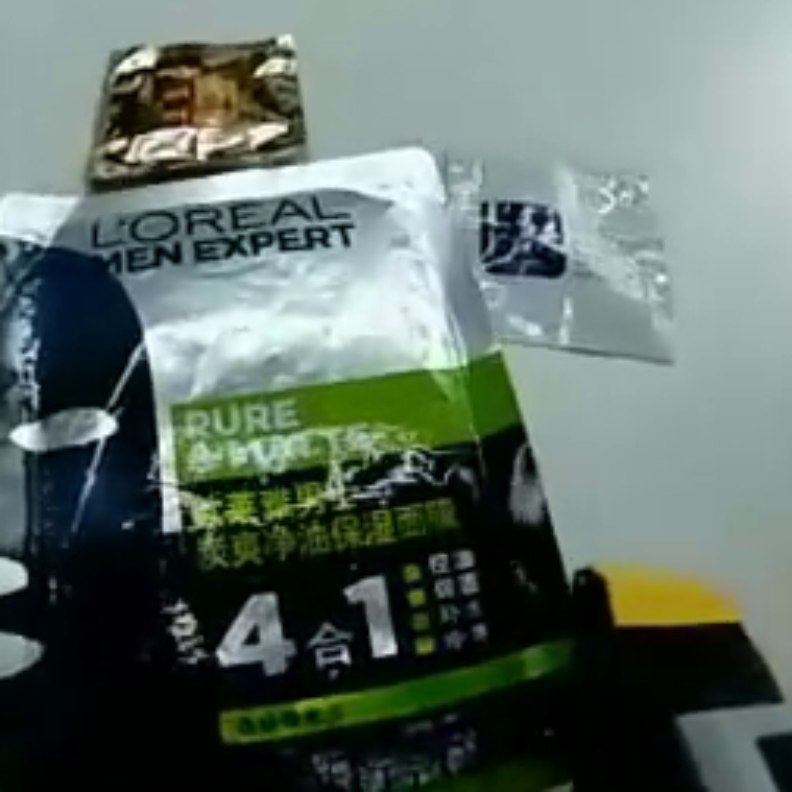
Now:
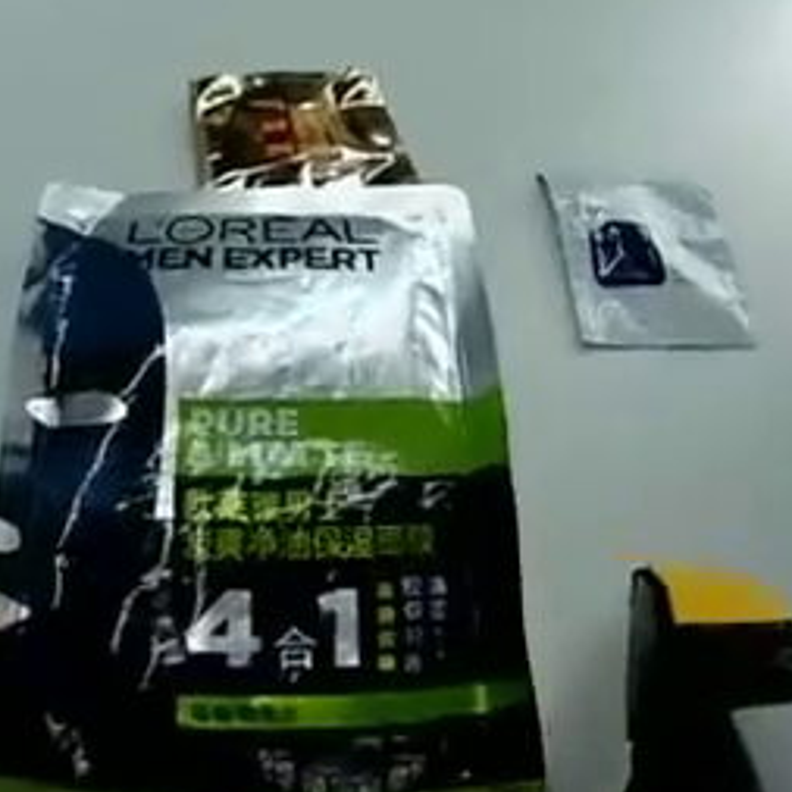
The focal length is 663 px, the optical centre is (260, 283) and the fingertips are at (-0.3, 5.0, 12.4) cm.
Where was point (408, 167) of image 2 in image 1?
[300, 134]
